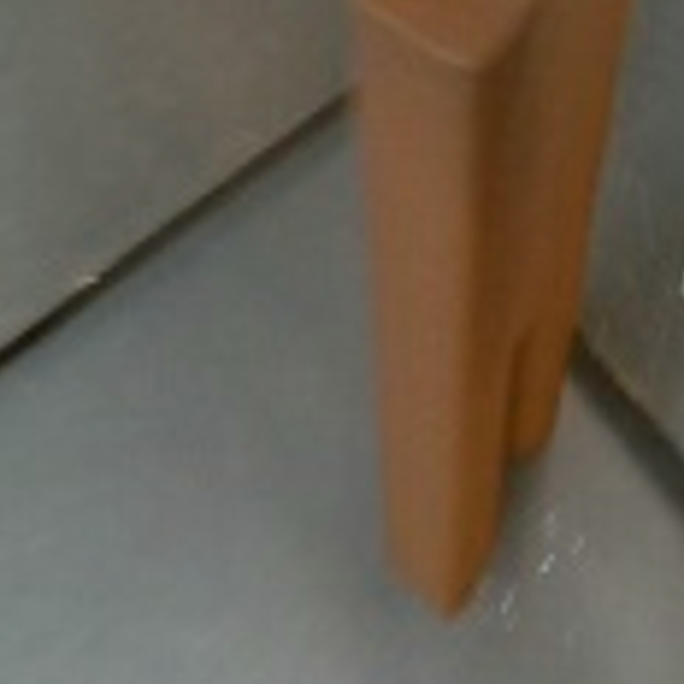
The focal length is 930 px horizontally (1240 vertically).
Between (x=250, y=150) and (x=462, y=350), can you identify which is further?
(x=250, y=150)

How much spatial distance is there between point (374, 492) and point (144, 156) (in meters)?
0.104

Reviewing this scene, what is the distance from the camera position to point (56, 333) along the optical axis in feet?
0.942

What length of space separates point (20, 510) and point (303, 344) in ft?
0.274

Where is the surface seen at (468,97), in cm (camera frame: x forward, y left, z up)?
(11.8, -1.7, 2.4)

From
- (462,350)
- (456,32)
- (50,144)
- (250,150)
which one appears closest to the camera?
(456,32)

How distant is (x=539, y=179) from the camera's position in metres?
0.153

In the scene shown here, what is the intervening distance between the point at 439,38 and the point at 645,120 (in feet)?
0.496

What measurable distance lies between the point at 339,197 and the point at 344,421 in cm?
6.2

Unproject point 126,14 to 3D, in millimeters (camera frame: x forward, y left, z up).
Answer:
(277, 64, 74)

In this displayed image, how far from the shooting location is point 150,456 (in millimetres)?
268

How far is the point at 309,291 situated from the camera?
28.6 centimetres

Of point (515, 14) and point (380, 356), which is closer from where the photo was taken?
point (515, 14)

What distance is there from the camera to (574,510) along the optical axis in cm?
25.0

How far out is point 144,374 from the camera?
0.279m

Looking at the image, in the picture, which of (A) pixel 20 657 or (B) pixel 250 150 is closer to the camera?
(A) pixel 20 657

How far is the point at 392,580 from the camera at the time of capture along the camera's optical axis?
247mm

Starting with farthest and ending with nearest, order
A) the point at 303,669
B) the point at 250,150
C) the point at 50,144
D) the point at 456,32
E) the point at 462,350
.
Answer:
the point at 250,150 → the point at 50,144 → the point at 303,669 → the point at 462,350 → the point at 456,32

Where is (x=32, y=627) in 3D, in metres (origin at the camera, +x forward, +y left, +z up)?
(0.251, 0.078, -0.054)

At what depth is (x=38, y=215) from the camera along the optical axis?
275 millimetres

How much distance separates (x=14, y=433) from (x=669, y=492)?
18.3 cm

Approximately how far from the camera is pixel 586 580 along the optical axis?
242 millimetres

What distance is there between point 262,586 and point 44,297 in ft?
0.302
